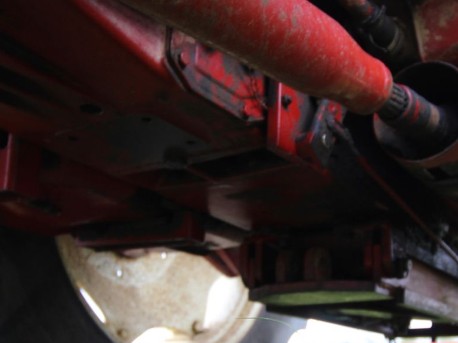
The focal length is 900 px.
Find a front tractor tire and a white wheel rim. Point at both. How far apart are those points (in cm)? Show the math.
Front tractor tire: pixel (37, 320), depth ≈ 234.7 cm
White wheel rim: pixel (161, 303), depth ≈ 287.4 cm
Difference across the image ≈ 23.9 cm
Depth difference = 287.4 − 234.7 = 52.7 cm
Straight-line distance = √(difference across the image² + depth difference²) = √(23.9² + 52.7²) = 57.9 cm
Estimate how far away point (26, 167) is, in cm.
181.5
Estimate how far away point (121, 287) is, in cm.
272.7
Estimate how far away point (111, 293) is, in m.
2.692
